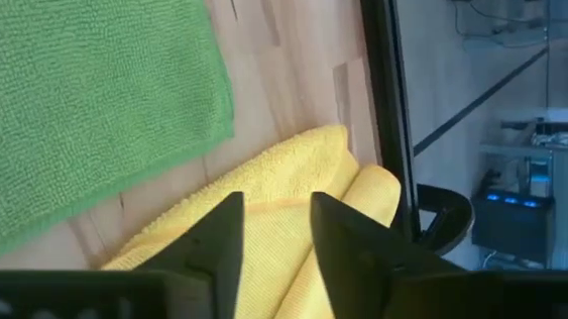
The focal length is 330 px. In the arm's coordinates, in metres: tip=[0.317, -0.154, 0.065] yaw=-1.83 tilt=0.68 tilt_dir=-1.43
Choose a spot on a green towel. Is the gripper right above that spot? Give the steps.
Green towel: at (78, 93)
Where the gripper would land: (176, 169)
Error right in the picture ≈ -0.045 m
Error up in the picture ≈ 0.038 m
Picture right, in the arm's axes = (cos(yaw), sin(yaw)) = (cos(-1.83), sin(-1.83)) = (-0.256, -0.967)
Picture up, in the arm's axes = (-sin(yaw), cos(yaw)) = (0.967, -0.256)
Move = error right * picture right + error up * picture up = -0.045 * (-0.256, -0.967) + 0.038 * (0.967, -0.256) = (0.048, 0.034) m
New position = tip + move = (0.317, -0.154) + (0.048, 0.034) = (0.365, -0.120) m
Length of the move = sqrt(0.048^2 + 0.034^2) = 0.059 m
Lined up (within 0.02 m)? 0.059 >= 0.02, so no
